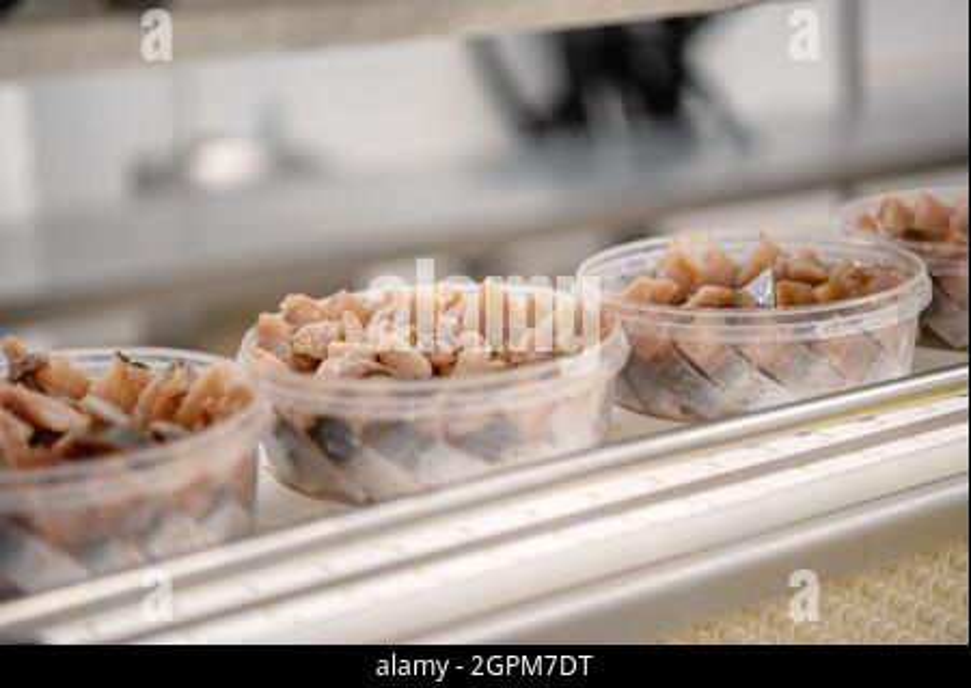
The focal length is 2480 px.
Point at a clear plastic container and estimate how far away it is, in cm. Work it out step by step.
Position in the image: (430, 421)
Opposite edges: (266, 443), (611, 400)
Span in pixels = sqrt((611 - 266)**2 + (443 - 400)**2) = 348 px
Physical span ~ 11.4 cm
Distance = focal length * physical span / span in pixels = 2480 * 11.4 / 348 = 81.2 cm
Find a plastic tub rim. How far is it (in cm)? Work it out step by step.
Position in the image: (436, 389)
Opposite edges: (268, 393), (618, 372)
Span in pixels = sqrt((618 - 268)**2 + (393 - 372)**2) = 351 px
Physical span ~ 11.5 cm
Distance = focal length * physical span / span in pixels = 2480 * 11.5 / 351 = 81.3 cm
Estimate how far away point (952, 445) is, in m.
0.890
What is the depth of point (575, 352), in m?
0.849
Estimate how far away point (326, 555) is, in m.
0.764
